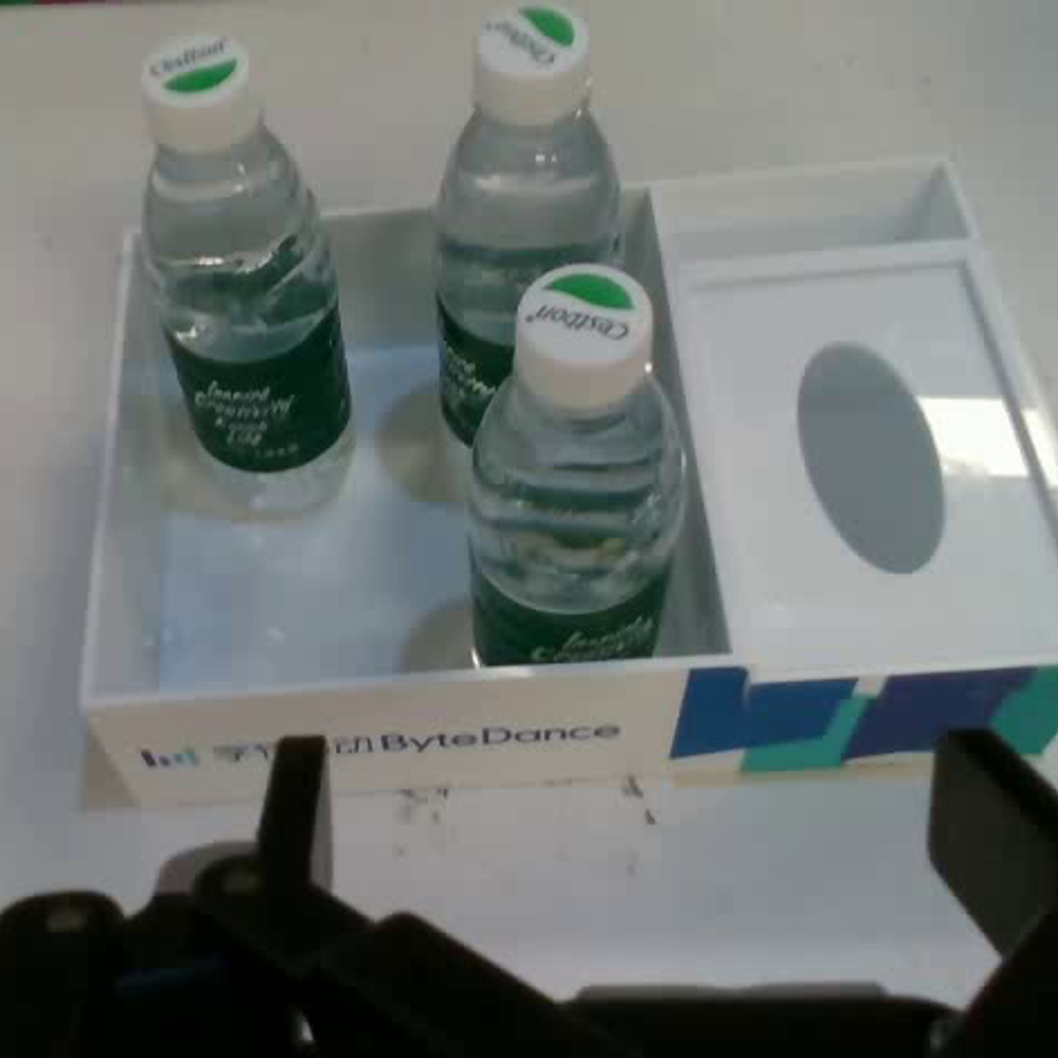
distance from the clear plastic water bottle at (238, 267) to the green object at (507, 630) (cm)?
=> approx. 13.9 cm
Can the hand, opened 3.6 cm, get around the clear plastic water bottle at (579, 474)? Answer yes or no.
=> no
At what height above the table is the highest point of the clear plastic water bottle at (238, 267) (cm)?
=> approx. 19.2 cm
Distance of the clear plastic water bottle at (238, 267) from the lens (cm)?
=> approx. 41.7 cm
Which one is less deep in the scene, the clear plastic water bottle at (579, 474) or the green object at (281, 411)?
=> the clear plastic water bottle
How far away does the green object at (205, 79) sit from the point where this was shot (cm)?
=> approx. 38.1 cm
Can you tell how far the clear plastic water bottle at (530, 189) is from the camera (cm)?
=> approx. 39.8 cm
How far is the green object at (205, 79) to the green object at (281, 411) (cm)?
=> approx. 12.2 cm
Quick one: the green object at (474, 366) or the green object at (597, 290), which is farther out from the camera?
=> the green object at (474, 366)
